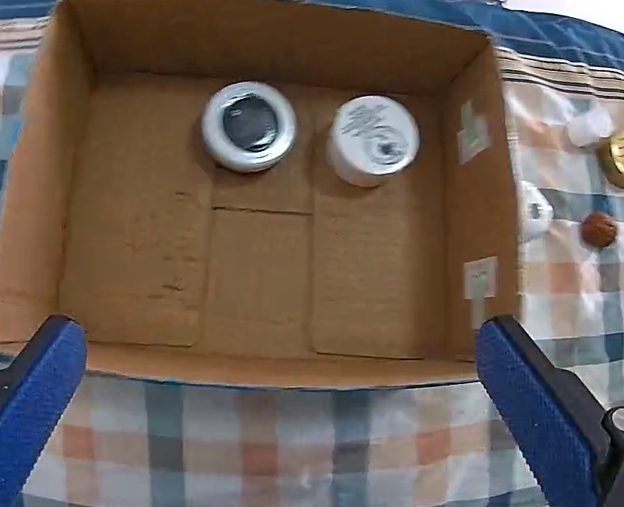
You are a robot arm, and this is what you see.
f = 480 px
the open cardboard box at column 485, row 186 to the point at column 548, row 380 straight line (millimetres): 284
the point at column 569, row 284 vs the open cardboard box at column 485, row 186 closest: open cardboard box at column 485, row 186
camera distance difference the point at column 224, row 239 vs the point at column 34, row 72 (millimetres): 116
the point at column 548, row 380 depth from viewpoint (millimetres): 89
Euclidean distance the point at column 224, row 239 to the point at column 612, row 260 (millimetres): 396
the point at column 445, row 83 observed depth (millimetres): 404
the point at column 607, row 72 z-depth (millimetres): 455
depth to the point at column 612, row 260 (millimetres): 439
